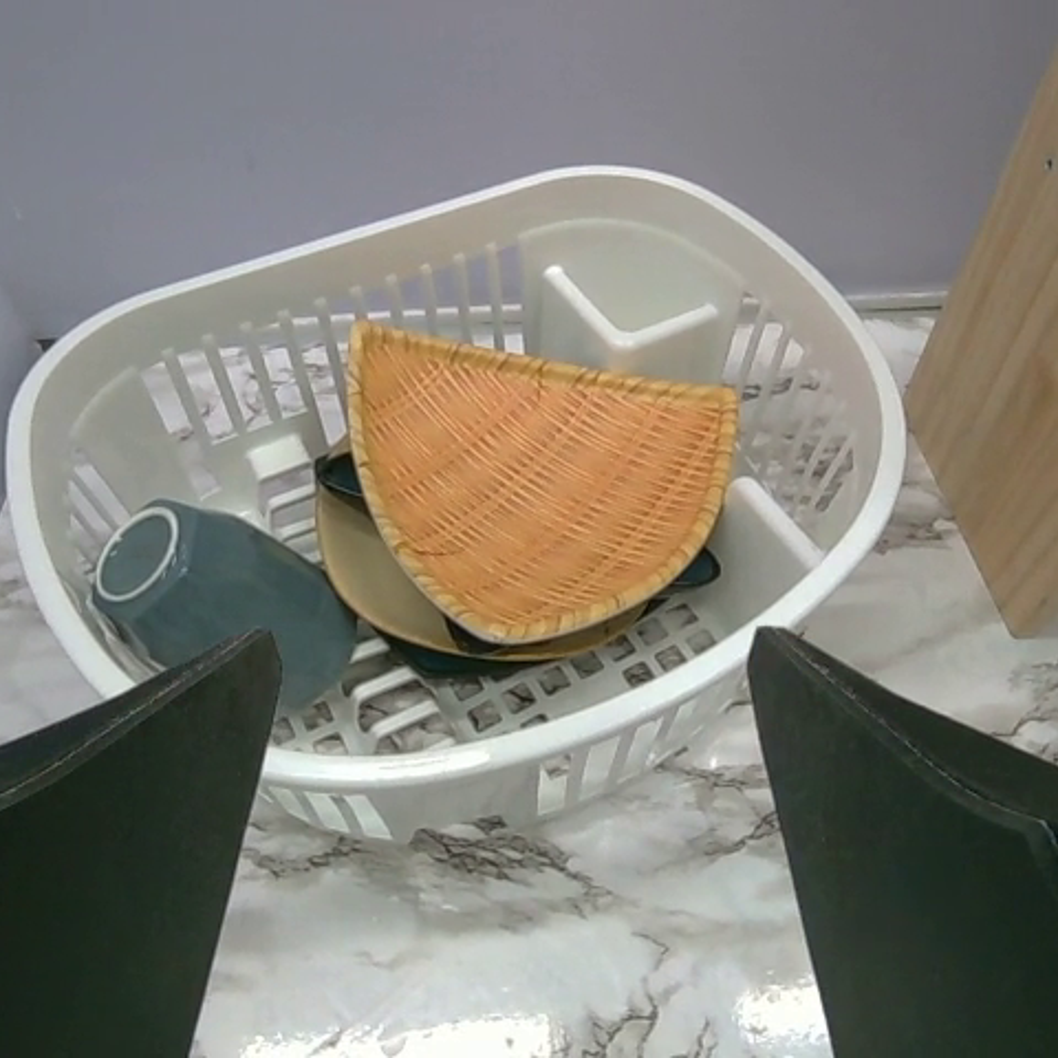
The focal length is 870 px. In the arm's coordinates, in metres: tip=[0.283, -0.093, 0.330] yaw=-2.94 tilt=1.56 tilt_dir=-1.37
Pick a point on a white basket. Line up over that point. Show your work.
White basket: pixel (148, 406)
Where the gripper would land: (528, 1013)
Offset right in the image ≈ -0.211 m
Offset up in the image ≈ 0.278 m
Image right, in the arm's axes = (cos(yaw), sin(yaw)) = (cos(-2.94), sin(-2.94)) = (-0.980, -0.200)
Image up, in the arm's axes = (-sin(yaw), cos(yaw)) = (0.200, -0.980)
Move = offset right × image right + offset up × image up = -0.211 × (-0.980, -0.200) + 0.278 × (0.200, -0.980) = (0.262, -0.230) m
Target = tip + move = (0.283, -0.093) + (0.262, -0.230) = (0.545, -0.323) m
Length of the move = √(0.262² + (-0.230)²) = 0.349 m
Already lined up (within 0.02 m)? 0.349 ≥ 0.02, so no
